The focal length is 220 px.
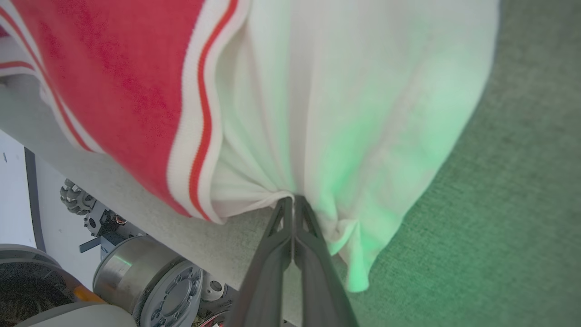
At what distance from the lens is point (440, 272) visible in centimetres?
9.1

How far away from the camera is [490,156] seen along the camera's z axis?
7.6 centimetres

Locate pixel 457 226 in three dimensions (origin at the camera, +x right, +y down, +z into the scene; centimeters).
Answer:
(6.5, 1.8, 8.6)

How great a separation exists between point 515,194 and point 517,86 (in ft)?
0.120

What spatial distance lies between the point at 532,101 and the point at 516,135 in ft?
0.036

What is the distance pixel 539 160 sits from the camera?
7.2cm

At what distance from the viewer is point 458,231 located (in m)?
0.086

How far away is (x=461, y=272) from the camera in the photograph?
0.088 meters

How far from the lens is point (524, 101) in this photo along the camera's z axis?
6.8 cm

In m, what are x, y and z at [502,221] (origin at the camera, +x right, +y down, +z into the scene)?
(0.078, 0.015, 0.079)

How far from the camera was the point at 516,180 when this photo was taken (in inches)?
2.96

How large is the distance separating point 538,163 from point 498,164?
0.040 feet

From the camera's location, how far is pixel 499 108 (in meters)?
0.071

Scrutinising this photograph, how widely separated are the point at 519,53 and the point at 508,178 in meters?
0.040

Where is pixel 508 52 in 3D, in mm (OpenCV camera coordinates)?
(67, -40, 65)

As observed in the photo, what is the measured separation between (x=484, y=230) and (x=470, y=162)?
1.08 inches

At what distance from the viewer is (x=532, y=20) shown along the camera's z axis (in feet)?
0.199

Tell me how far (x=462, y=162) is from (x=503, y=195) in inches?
0.78

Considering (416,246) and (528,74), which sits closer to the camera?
(528,74)
